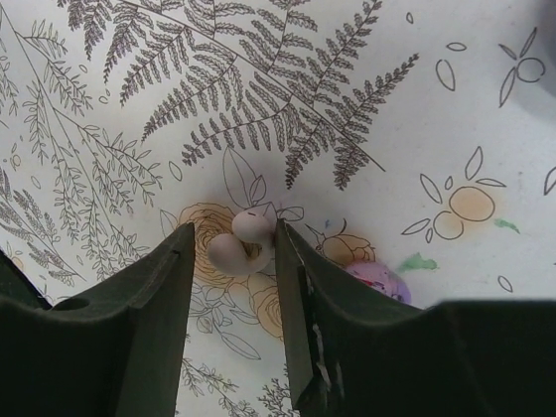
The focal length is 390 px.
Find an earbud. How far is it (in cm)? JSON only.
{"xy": [228, 257], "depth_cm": 15.2}
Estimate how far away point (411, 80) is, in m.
0.120
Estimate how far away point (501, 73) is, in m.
0.110
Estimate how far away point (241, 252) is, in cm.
15.3
